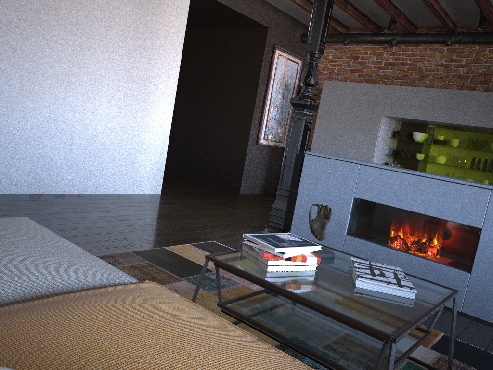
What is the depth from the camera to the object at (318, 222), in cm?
211.2
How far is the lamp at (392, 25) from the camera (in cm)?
551.1
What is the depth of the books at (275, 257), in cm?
172.1
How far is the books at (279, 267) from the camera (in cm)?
174.8
